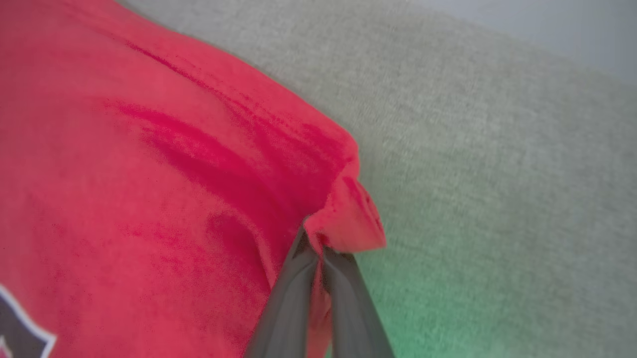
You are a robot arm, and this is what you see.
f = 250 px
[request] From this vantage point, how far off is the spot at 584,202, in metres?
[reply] About 0.109 m from the camera.
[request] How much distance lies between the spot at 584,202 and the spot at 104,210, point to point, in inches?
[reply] 8.6 in or so.
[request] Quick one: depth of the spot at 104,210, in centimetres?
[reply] The depth is 10.6 cm.
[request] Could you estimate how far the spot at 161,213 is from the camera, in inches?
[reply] It's 4.1 in away.
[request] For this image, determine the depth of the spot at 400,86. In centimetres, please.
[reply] That's 11.7 cm.
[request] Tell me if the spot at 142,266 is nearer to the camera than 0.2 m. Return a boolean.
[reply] true
